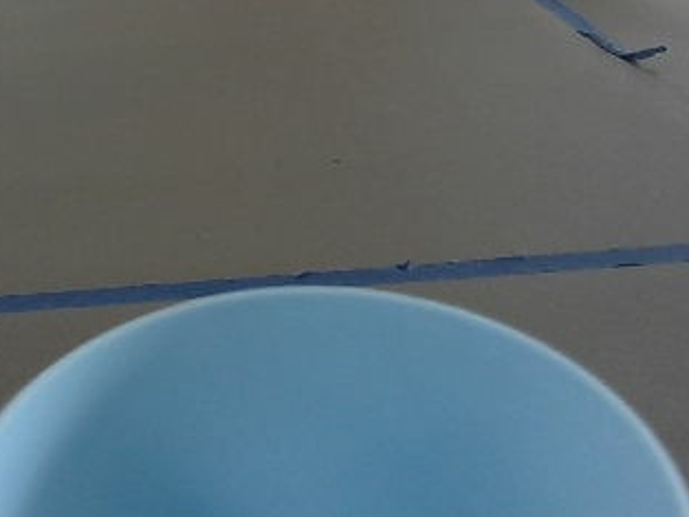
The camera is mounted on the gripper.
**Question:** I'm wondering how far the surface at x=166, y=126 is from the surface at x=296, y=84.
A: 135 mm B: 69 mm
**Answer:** B

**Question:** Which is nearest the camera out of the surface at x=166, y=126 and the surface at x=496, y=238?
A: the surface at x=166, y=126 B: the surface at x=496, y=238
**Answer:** B

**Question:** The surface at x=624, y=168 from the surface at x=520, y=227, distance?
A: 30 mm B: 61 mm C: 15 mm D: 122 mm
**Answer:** B

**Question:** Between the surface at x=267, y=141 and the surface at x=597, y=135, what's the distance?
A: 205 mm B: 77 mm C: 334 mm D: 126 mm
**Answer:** D

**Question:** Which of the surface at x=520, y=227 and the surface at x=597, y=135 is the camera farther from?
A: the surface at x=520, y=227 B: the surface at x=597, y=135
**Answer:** B

